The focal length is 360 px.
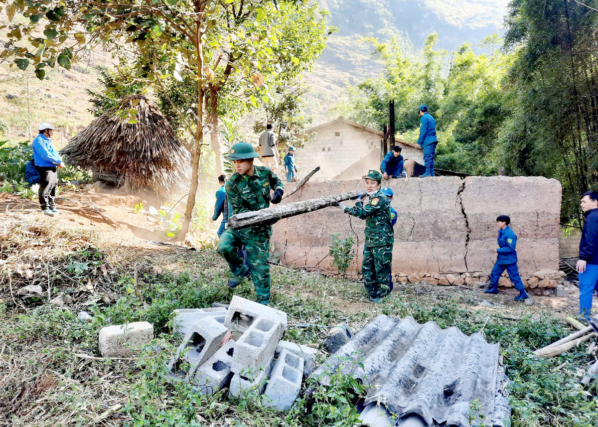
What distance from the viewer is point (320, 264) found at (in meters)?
6.71

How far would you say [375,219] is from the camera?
5.15m

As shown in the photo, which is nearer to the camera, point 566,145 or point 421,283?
point 421,283

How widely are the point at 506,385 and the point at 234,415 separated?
1861 mm

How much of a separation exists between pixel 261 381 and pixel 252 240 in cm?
186

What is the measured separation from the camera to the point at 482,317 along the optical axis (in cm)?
412

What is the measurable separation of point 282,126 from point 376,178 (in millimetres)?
11296

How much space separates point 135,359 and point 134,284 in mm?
1140

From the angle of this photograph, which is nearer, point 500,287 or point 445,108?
point 500,287

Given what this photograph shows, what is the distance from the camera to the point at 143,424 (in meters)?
1.94

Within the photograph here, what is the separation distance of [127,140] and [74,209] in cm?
257

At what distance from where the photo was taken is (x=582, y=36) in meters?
7.96

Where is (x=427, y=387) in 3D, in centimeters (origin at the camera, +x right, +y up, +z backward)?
(81, -110, -230)

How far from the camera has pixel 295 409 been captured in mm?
2293

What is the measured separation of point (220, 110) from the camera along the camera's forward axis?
35.3 ft

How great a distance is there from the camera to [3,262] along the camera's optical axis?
3785 millimetres

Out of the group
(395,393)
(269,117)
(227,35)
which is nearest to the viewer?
(395,393)

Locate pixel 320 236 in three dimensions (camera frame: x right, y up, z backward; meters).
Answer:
(0.39, -0.43, -6.73)

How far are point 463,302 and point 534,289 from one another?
5.29 ft

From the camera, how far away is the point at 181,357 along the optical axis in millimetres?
2500

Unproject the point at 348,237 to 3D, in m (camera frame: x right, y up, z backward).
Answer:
(0.85, -0.42, -6.30)

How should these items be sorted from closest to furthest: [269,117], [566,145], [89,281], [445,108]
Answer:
[89,281]
[566,145]
[269,117]
[445,108]

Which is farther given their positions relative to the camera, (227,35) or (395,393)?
(227,35)
